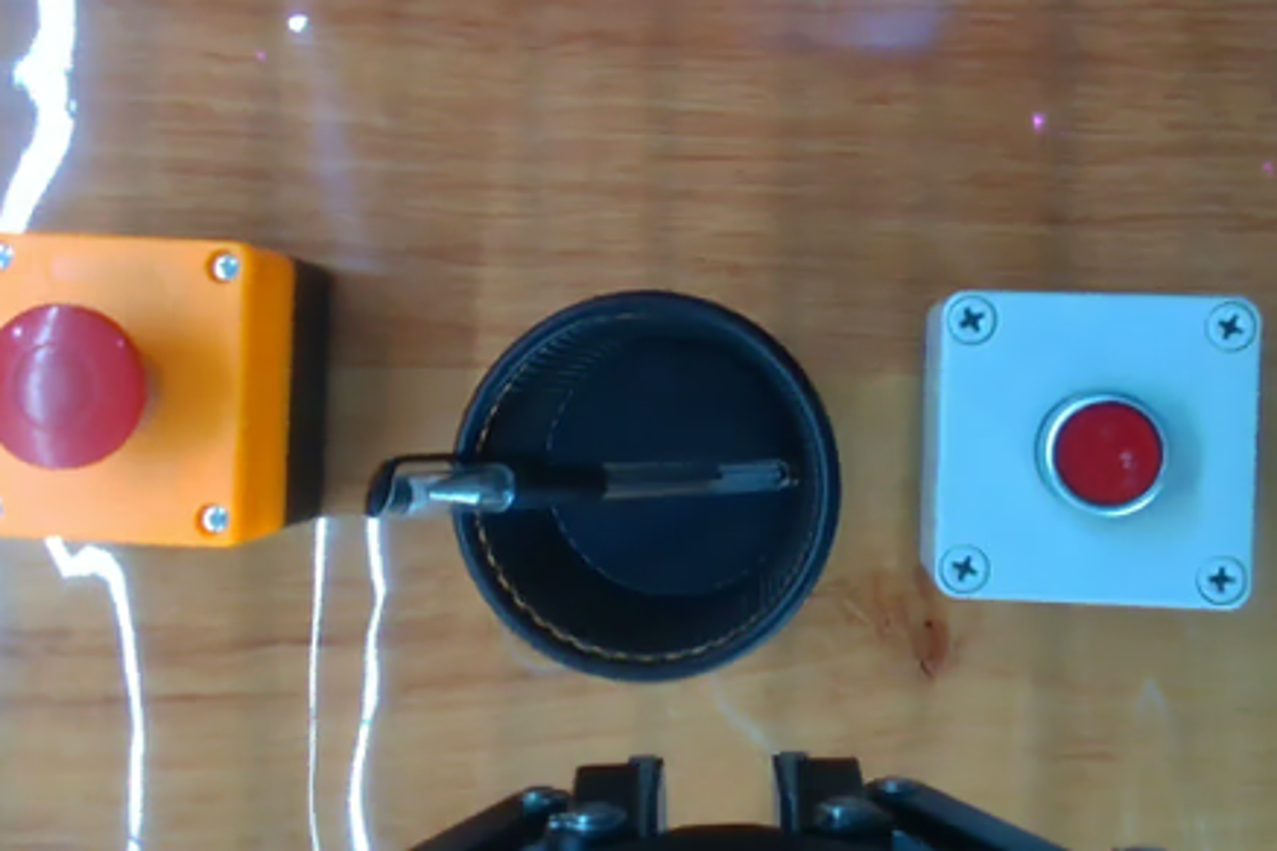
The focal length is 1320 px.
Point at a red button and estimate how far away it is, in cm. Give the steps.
Location: (62, 364)
Edges: (61, 305), (61, 466)
Apparent size = 466 − 305 = 161 px
Real size ≈ 3.8 cm
Depth = focal length × real size / apparent size = 1320 × 3.8 / 161 = 31.2 cm
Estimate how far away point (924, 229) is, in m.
0.40
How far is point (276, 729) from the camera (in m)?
0.40
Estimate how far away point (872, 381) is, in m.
0.40
